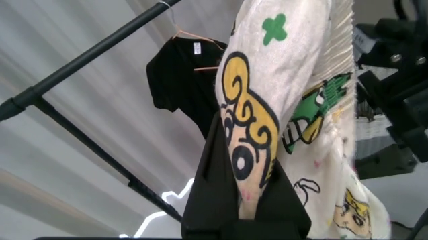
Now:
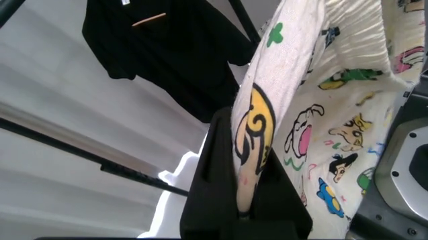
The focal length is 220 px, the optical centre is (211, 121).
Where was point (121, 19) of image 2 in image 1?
[187, 63]
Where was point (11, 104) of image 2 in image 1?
[67, 106]
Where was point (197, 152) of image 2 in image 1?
hidden
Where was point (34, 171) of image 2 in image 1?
[62, 169]
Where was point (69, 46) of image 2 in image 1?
[129, 69]
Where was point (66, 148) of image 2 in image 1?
[109, 161]
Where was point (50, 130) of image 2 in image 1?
[88, 135]
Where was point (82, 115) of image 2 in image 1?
[119, 129]
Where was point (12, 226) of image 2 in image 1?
[27, 215]
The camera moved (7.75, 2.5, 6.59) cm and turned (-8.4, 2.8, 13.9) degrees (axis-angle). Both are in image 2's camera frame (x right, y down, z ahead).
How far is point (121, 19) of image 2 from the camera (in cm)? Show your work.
Same point in image 1: (187, 63)
Lens distortion: small
Corrected for the turn = (187, 63) rotated by (8.4, -2.8, -13.9) degrees = (157, 36)
Disparity in x = 157 - 121 = 36 px
Pixels from centre = 157 - 211 = -54 px
Depth = (focal length × move right - pixels from centre × move ahead) / disparity = (220 × 7.75 - (-54) × 6.59) / 36 = (1705 - (-355.86)) / 36 = 2060.86 / 36 = 57.2 cm
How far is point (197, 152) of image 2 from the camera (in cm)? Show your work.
Same point in image 1: hidden, so can't triangulate
Depth ≈ 136.9 cm
